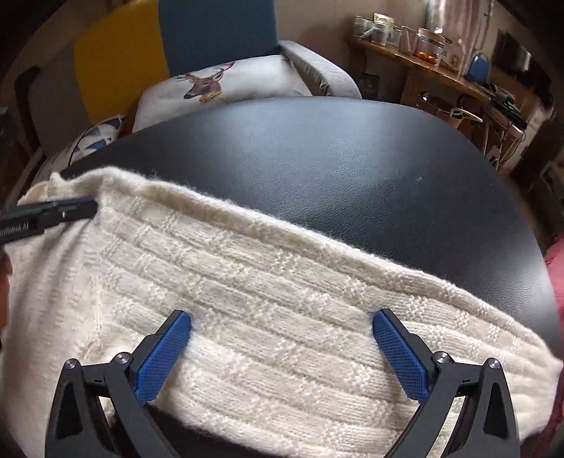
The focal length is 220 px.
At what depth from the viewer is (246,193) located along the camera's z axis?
15.6 centimetres

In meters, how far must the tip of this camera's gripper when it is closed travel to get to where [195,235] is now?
0.071

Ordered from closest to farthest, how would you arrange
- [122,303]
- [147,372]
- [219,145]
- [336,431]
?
1. [147,372]
2. [336,431]
3. [122,303]
4. [219,145]

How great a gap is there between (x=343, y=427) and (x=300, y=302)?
76 millimetres

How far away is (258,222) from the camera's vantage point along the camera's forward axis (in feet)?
0.425

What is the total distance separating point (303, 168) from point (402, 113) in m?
0.205

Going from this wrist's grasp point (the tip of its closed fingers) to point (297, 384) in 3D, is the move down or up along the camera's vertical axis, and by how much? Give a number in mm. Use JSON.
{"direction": "down", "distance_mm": 32}

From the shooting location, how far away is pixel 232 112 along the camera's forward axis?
0.221 m

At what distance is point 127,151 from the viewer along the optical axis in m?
0.202

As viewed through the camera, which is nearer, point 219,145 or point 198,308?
point 198,308

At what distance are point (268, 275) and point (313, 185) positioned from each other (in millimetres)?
80

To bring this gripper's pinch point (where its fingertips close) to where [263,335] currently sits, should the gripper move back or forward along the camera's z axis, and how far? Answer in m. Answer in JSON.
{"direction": "back", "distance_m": 0.023}

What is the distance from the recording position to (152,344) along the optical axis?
0.075 m

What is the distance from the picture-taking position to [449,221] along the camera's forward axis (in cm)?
14.3

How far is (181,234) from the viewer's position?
0.132 m

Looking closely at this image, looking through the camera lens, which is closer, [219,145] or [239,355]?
[239,355]

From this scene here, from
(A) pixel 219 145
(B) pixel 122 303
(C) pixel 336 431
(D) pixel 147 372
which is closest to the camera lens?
(D) pixel 147 372

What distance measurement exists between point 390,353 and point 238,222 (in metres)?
0.113

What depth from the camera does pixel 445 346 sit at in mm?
95

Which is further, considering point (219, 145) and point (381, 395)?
point (219, 145)

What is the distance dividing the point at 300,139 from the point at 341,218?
9.6 centimetres

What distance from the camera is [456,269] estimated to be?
0.403ft

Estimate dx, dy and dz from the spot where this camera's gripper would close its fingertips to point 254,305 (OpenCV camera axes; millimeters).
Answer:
(-16, -6, -16)

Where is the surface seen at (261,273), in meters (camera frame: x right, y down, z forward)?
(-0.011, 0.014, 0.121)

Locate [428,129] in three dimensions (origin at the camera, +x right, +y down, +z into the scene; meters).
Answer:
(0.200, -0.160, 0.213)

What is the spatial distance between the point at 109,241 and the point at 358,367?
7.53 inches

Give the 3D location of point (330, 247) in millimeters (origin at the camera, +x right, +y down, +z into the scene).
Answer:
(28, 0, 124)
